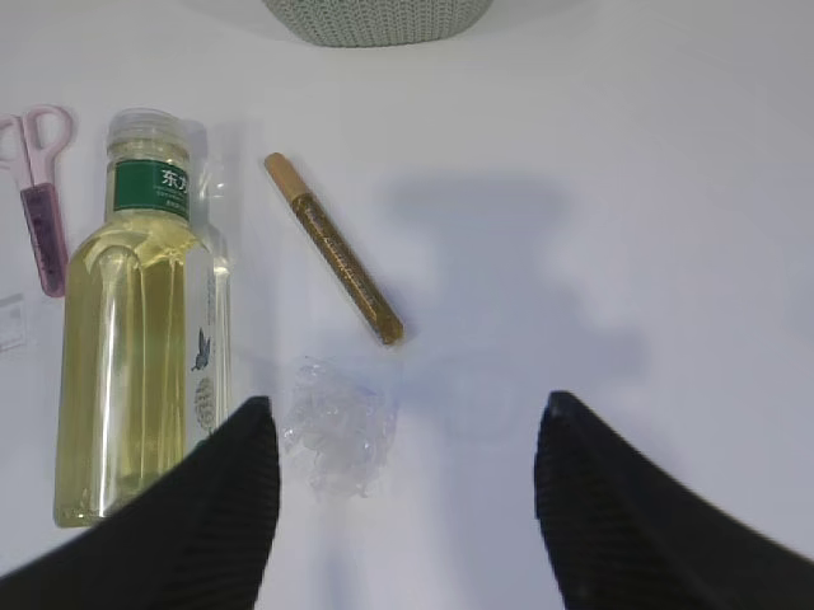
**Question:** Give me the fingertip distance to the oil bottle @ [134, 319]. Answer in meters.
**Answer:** approx 0.206 m

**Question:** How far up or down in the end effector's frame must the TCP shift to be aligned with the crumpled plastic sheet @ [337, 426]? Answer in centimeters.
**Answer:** The gripper should go 12.7 cm down.

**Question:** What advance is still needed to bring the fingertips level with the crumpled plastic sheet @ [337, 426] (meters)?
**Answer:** About 0.162 m along the axis.

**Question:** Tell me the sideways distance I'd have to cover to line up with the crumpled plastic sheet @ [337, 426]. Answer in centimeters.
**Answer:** Close to 3.1 cm left.

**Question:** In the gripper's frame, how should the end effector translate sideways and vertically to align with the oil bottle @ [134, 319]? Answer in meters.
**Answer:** Move 0.120 m left and 0.060 m down.

